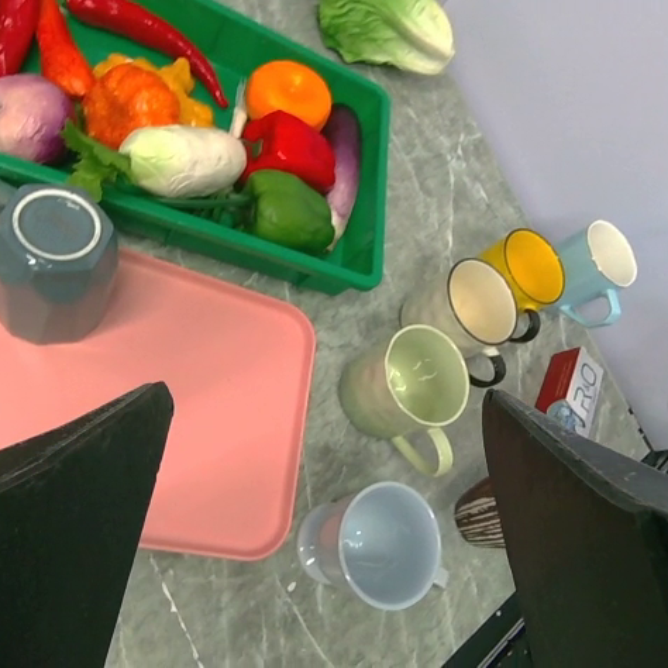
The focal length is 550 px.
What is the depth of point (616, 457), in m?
0.096
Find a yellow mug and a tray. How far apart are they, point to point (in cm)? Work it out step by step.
Yellow mug: pixel (527, 260), depth: about 59.1 cm
Tray: pixel (230, 350), depth: about 47.4 cm
Gap in the image plane: about 30.9 cm
Depth gap = 59.1 - 47.4 = 11.7 cm
Total distance = sqrt(gap in the image plane^2 + depth gap^2) = sqrt(30.9^2 + 11.7^2) = 33.0 cm
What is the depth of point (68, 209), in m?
0.330
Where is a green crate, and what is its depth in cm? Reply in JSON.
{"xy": [237, 44], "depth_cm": 54.0}
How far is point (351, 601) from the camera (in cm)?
45.9
